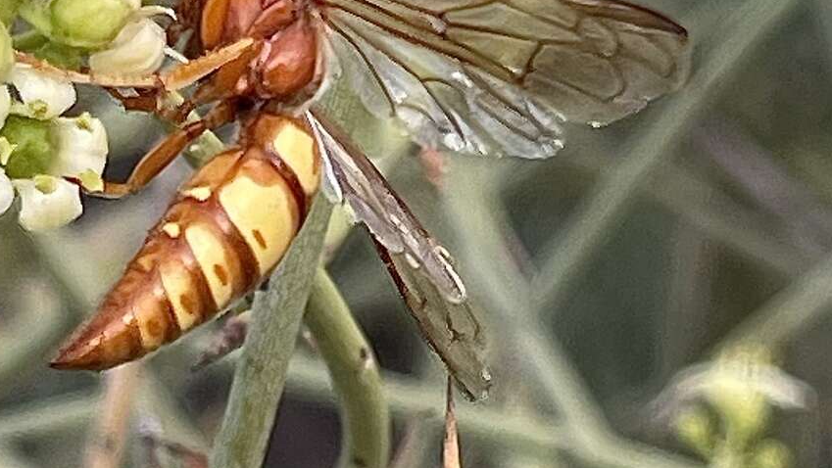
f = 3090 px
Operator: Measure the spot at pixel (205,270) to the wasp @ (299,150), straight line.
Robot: 0.4 inches
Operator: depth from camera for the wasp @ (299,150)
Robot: 5.3 inches
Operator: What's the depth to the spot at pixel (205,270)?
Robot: 5.0 inches
